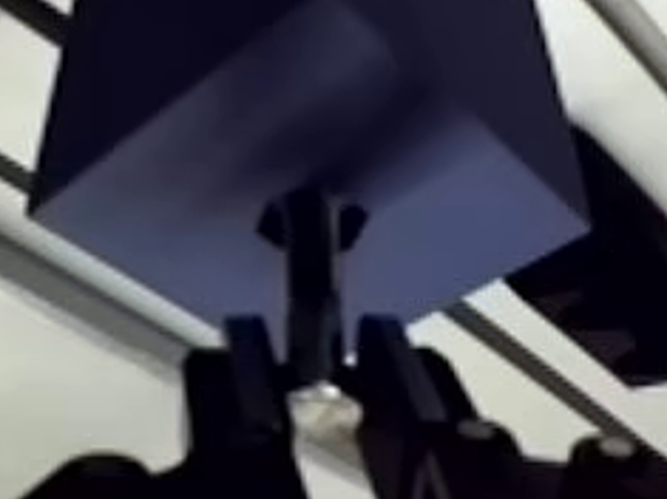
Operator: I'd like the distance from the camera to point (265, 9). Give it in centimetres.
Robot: 16.6
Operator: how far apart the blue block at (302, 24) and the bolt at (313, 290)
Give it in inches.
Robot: 1.8
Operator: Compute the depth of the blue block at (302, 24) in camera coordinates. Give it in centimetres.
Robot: 16.1
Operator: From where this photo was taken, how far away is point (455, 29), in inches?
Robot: 7.5
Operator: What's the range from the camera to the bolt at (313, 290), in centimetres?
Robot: 18.3
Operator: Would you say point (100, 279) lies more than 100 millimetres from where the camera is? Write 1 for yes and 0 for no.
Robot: 1
